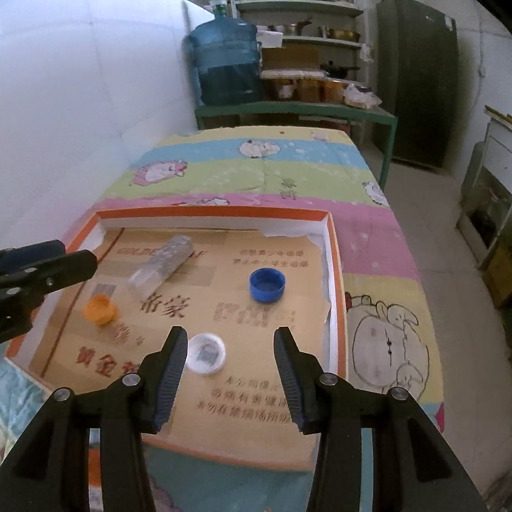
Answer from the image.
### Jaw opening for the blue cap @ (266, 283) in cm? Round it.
3

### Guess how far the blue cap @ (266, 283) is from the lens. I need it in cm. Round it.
21

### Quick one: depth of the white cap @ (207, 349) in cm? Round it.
17

